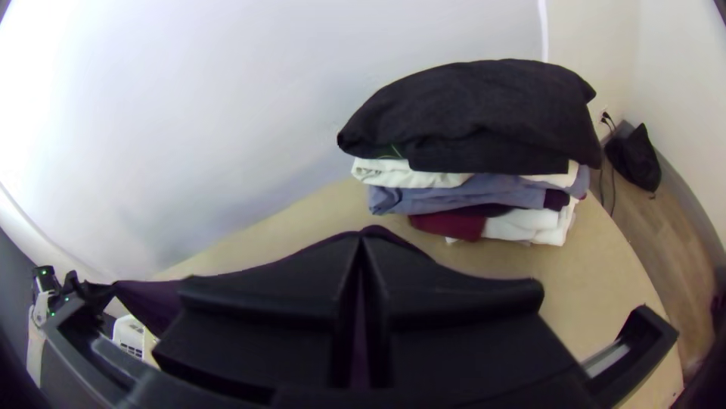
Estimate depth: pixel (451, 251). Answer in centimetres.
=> 37.2 centimetres
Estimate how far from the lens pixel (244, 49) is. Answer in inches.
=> 15.9 inches
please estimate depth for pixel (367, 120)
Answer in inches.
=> 13.0 inches
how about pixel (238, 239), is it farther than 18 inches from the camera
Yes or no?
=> Yes
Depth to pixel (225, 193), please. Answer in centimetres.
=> 60.1 centimetres
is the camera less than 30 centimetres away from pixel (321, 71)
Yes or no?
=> No
